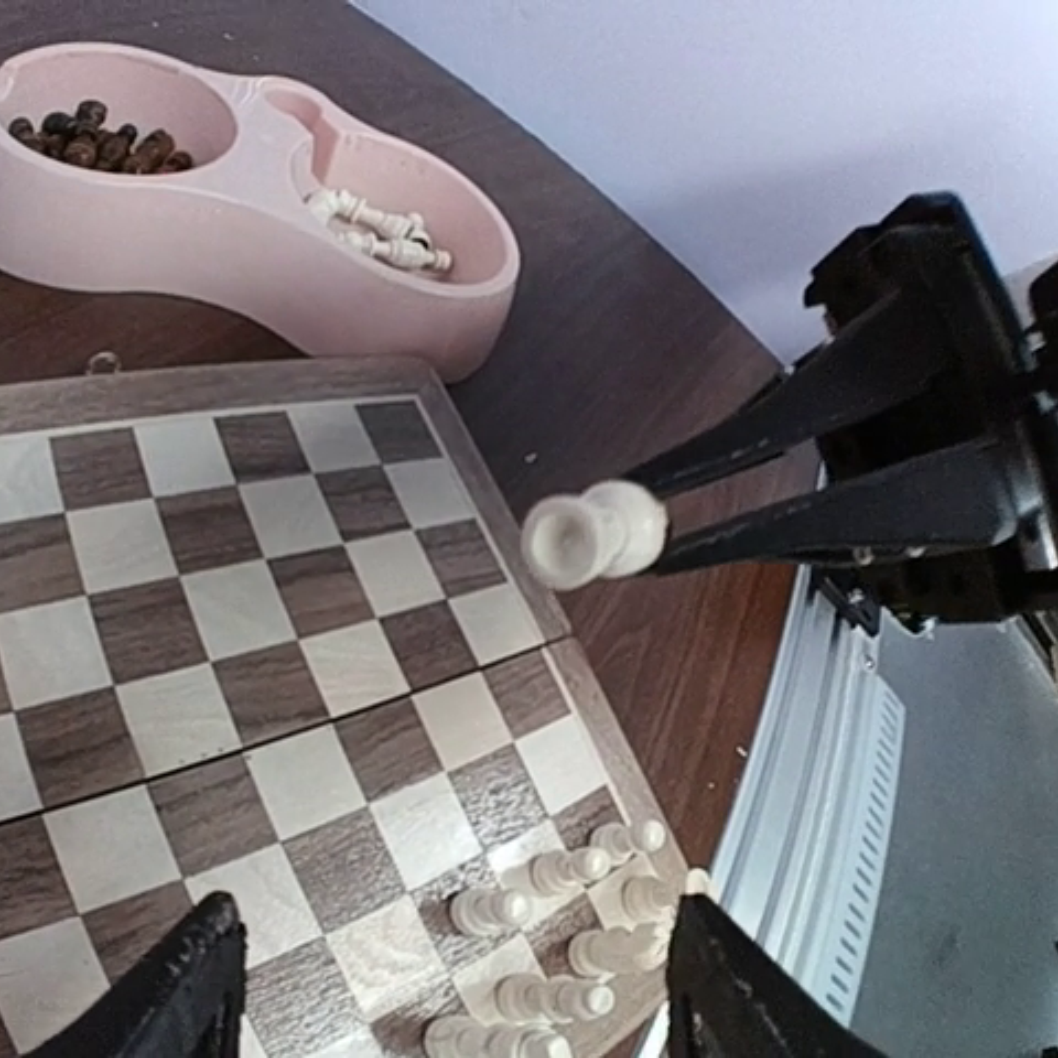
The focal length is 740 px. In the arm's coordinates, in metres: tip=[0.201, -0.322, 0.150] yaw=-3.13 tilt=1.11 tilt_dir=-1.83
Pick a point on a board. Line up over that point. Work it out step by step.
Board: at (120, 662)
Going straight down, the gripper lands at: (260, 961)
Gap right in the picture ≈ -0.052 m
Gap up in the picture ≈ 0.078 m
Picture right, in the arm's axes = (cos(yaw), sin(yaw)) = (cos(-3.13), sin(-3.13)) = (-1.000, -0.012)
Picture up, in the arm's axes = (-sin(yaw), cos(yaw)) = (0.012, -1.000)
Move = gap right × picture right + gap up × picture up = -0.052 × (-1.000, -0.012) + 0.078 × (0.012, -1.000) = (0.053, -0.077) m
Target = tip + move = (0.201, -0.322) + (0.053, -0.077) = (0.254, -0.399) m
Distance to move = √(0.053² + (-0.077)²) = 0.093 m
Lined up before the move (within 0.02 m)? 0.093 ≥ 0.02, so no
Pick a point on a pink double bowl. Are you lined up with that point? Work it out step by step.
Pink double bowl: at (223, 232)
Going straight down, the gripper lands at: (260, 961)
Gap right in the picture ≈ -0.067 m
Gap up in the picture ≈ 0.275 m
Picture right, in the arm's axes = (cos(yaw), sin(yaw)) = (cos(-3.13), sin(-3.13)) = (-1.000, -0.012)
Picture up, in the arm's axes = (-sin(yaw), cos(yaw)) = (0.012, -1.000)
Move = gap right × picture right + gap up × picture up = -0.067 × (-1.000, -0.012) + 0.275 × (0.012, -1.000) = (0.070, -0.274) m
Target = tip + move = (0.201, -0.322) + (0.070, -0.274) = (0.271, -0.596) m
Distance to move = √(0.070² + (-0.274)²) = 0.283 m
Lined up (within 0.02 m)? 0.283 ≥ 0.02, so no
